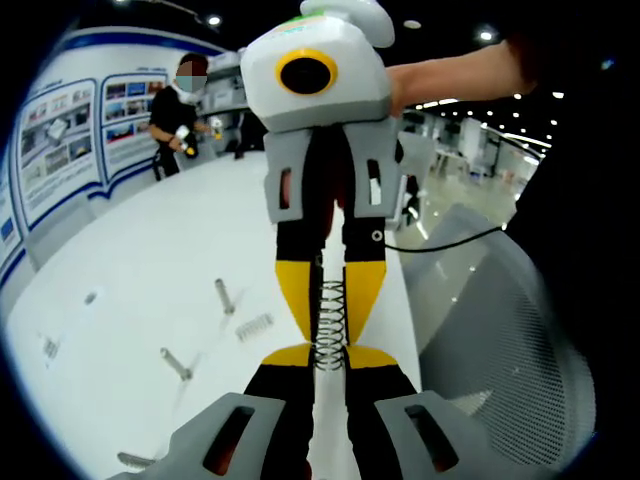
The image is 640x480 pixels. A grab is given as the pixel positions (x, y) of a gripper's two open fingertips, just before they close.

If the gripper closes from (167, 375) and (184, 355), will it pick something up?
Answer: Yes

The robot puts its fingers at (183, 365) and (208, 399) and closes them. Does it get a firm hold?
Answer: No

